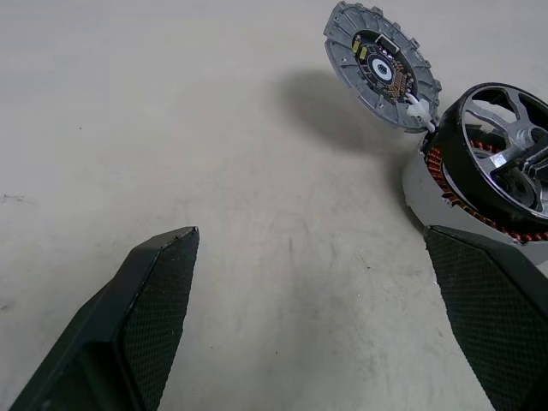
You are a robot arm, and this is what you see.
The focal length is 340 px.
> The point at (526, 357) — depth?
I'd estimate 6.2 centimeters.
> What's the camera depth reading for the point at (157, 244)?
Its depth is about 8.1 centimeters.
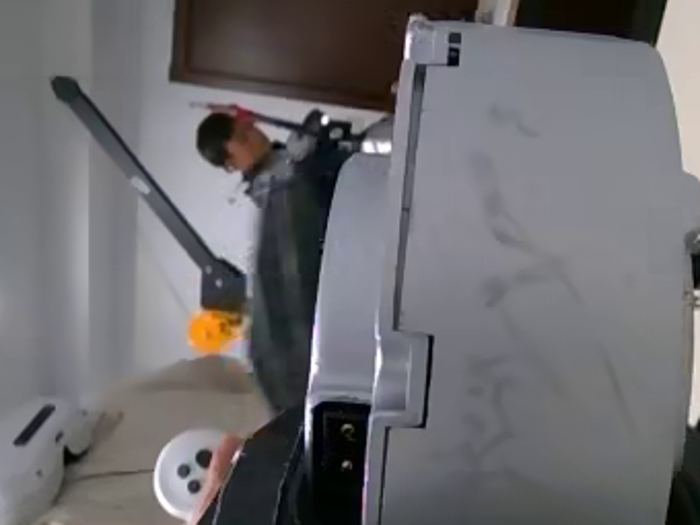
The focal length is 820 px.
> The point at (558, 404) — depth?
I'd estimate 6.8 centimeters.
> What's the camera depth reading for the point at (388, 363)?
Its depth is about 7.1 centimeters.
